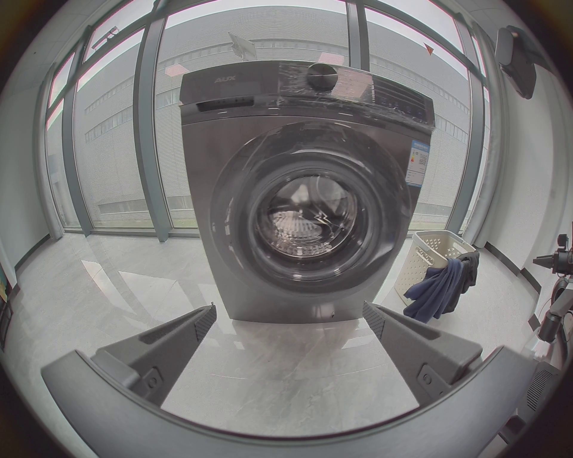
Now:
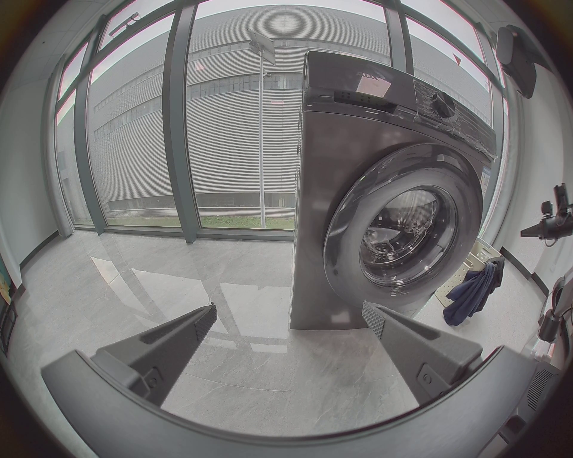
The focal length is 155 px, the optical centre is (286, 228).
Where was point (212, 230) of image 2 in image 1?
[184, 229]
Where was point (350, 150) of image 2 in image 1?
[218, 151]
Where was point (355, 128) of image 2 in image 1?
[219, 130]
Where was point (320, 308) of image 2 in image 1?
[245, 299]
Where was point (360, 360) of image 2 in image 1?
[293, 356]
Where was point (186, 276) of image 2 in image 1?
[154, 271]
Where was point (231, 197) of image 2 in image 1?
hidden
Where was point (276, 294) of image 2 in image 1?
hidden
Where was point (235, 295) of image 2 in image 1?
[191, 288]
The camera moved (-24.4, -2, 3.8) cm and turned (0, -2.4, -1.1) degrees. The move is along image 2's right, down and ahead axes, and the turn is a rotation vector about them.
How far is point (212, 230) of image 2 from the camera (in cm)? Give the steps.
Match in image 1: (184, 229)
Lens distortion: too large to triangulate
Depth by eye ≈ 121.0 cm
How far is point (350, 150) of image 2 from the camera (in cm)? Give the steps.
Match in image 1: (218, 151)
Lens distortion: too large to triangulate
Depth by eye ≈ 25.6 cm
